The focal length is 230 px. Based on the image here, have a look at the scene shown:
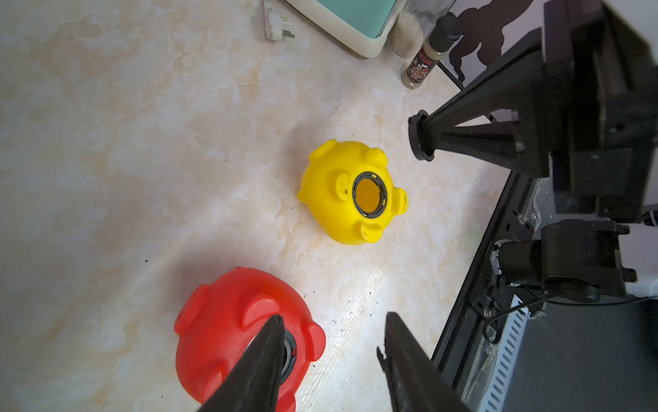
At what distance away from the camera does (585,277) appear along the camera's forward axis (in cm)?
25.9

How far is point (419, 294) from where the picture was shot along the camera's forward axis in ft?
1.112

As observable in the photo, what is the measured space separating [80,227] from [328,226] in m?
0.255

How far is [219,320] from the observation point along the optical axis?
175mm

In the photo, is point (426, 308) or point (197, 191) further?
point (426, 308)

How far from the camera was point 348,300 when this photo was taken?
0.998ft

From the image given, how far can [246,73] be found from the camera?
33.3cm

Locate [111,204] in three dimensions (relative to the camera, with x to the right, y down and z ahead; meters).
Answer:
(-0.237, 0.007, 0.249)

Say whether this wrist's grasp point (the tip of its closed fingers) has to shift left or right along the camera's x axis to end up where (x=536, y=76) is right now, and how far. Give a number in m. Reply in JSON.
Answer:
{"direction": "right", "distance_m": 0.098}

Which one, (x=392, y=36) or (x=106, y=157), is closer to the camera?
(x=106, y=157)

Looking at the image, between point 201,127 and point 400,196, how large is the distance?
260 millimetres

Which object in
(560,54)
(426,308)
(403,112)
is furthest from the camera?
(403,112)

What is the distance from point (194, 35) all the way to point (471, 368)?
0.593 metres

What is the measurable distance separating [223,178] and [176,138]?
7.2 cm

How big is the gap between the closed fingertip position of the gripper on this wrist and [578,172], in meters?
0.136

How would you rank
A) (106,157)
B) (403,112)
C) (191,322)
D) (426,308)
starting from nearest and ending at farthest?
(191,322) → (106,157) → (426,308) → (403,112)

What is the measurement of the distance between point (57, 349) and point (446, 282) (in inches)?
17.91

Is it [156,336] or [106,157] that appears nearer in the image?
[156,336]

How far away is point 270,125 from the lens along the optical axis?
32.6 centimetres

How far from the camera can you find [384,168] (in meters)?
0.256

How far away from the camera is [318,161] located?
0.248 meters

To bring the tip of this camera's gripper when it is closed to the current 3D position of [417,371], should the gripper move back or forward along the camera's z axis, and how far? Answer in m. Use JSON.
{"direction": "back", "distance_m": 0.030}

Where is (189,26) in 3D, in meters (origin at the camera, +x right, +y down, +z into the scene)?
(-0.198, -0.224, 0.322)

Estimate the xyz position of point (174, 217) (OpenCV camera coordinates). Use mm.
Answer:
(-179, 21, 264)

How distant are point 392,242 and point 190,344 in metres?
0.264

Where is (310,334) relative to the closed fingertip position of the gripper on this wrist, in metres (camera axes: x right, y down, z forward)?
(-0.017, 0.057, 0.097)

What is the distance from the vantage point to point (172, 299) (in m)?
0.246
